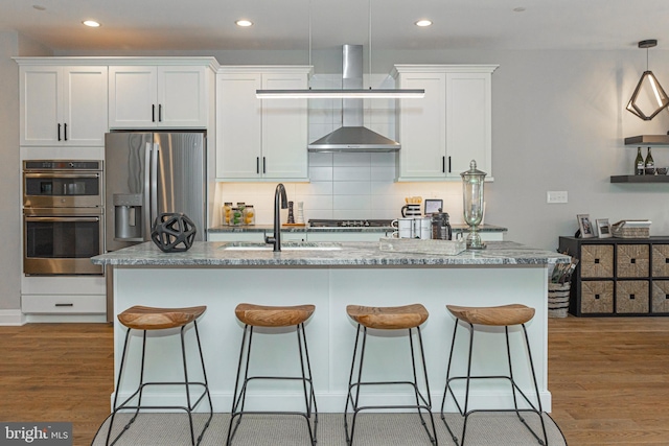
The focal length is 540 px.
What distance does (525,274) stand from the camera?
288cm

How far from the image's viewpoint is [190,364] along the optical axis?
2.89 metres

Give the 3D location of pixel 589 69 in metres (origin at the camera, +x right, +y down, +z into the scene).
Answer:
(2.57, -1.55, 5.42)

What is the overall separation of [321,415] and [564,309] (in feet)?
10.5

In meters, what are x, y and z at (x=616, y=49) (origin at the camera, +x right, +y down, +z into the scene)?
(2.82, -1.74, 5.38)

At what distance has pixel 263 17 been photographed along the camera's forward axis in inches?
175

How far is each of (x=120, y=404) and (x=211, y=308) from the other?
710 mm

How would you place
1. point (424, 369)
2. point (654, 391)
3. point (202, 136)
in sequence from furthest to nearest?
point (202, 136), point (654, 391), point (424, 369)

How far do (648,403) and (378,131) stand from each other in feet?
10.9

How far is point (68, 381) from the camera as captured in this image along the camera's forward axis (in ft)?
11.2

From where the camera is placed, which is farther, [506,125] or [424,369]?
[506,125]

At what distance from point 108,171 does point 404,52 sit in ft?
10.0

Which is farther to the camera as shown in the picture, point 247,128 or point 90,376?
point 247,128

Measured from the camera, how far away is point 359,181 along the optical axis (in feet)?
17.9

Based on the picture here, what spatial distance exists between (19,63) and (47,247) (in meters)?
1.67

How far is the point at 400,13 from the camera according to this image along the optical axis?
14.3 feet

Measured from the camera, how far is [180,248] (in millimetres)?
2959

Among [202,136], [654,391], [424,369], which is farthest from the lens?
[202,136]

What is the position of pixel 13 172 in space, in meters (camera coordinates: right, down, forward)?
(-2.93, -0.46, 4.90)

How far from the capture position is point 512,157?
5449 millimetres

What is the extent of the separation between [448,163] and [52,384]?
367 cm

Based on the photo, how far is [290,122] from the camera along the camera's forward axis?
508cm

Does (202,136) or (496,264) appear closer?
(496,264)
